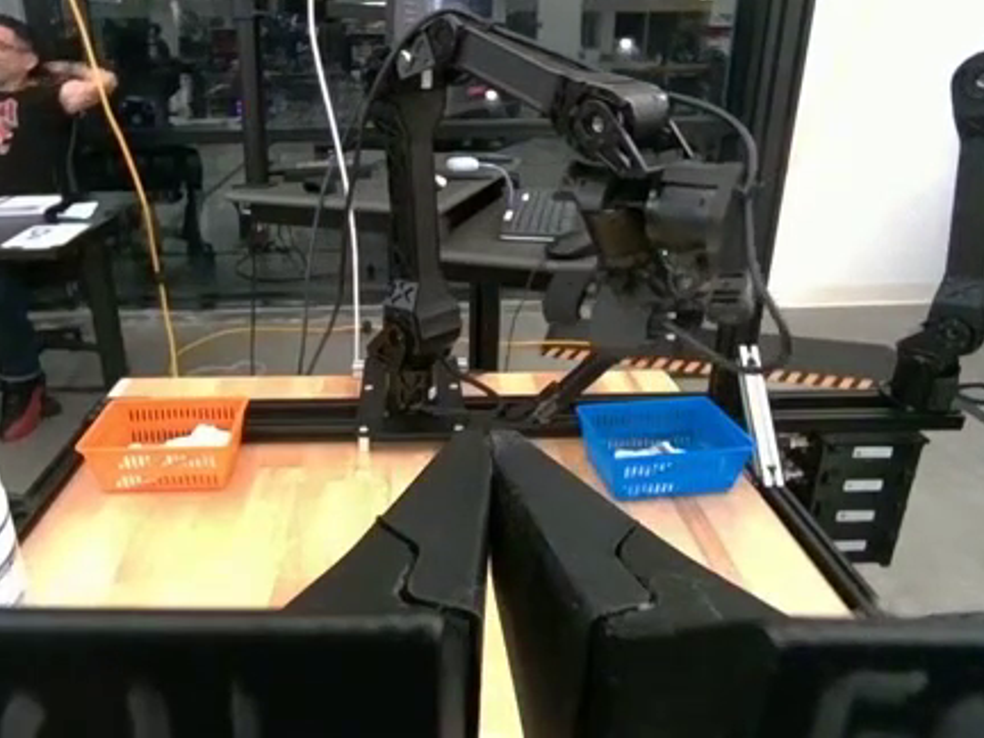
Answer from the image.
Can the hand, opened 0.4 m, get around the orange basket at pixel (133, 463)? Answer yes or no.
Yes
